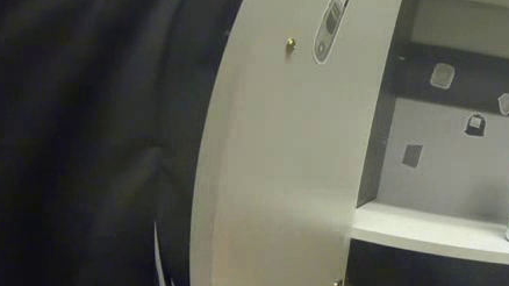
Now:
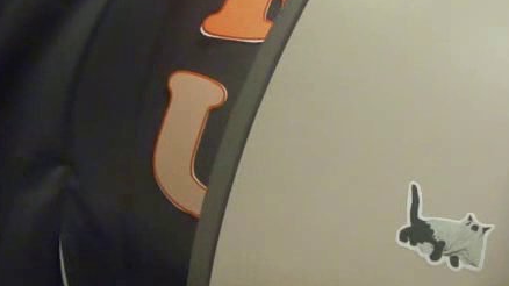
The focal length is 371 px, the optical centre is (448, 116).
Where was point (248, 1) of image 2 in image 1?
out of view
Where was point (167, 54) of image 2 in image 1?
hidden
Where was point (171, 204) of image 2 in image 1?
hidden
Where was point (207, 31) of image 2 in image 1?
hidden
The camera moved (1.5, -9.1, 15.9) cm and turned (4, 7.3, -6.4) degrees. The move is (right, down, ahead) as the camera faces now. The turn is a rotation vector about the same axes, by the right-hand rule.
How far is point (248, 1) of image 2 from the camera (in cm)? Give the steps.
In image 1: out of view, so can't triangulate
Depth ≈ 73.5 cm
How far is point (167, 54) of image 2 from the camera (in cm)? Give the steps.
In image 1: hidden, so can't triangulate
Depth ≈ 66.2 cm
